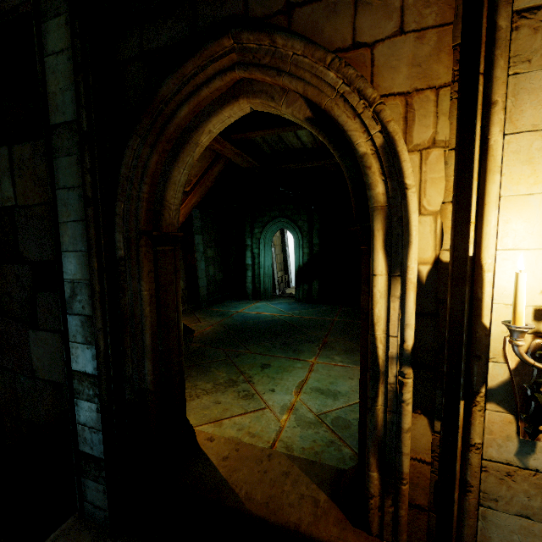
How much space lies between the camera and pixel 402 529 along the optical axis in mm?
2033

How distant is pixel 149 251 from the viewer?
2877 millimetres

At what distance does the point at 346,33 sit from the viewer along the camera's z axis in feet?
6.28

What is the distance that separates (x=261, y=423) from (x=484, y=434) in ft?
11.8

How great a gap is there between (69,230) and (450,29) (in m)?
3.59

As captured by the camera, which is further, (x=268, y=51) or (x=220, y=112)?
(x=220, y=112)

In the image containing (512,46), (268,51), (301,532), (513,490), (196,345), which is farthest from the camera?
(196,345)

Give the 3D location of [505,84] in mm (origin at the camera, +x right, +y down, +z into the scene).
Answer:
(1278, -1019, 1479)

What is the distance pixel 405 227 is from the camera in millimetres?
1850

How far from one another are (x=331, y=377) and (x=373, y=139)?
5.40 metres

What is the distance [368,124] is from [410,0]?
2.56 ft

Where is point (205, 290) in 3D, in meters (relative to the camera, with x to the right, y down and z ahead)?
(-3.25, 0.94, 13.41)

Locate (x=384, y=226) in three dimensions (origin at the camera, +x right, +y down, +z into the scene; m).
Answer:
(0.82, -0.32, 1.98)

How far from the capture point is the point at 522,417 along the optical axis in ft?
5.19

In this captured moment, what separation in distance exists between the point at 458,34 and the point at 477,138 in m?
0.69

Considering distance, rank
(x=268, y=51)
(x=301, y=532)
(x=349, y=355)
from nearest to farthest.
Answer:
(x=268, y=51) < (x=301, y=532) < (x=349, y=355)

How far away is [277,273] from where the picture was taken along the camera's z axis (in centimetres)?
2089

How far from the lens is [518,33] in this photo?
146 cm

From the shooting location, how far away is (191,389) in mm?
5691

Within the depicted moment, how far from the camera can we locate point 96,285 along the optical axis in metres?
2.75

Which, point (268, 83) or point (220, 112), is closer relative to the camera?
point (268, 83)

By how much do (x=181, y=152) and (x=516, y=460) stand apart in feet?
11.4

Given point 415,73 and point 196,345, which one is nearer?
point 415,73
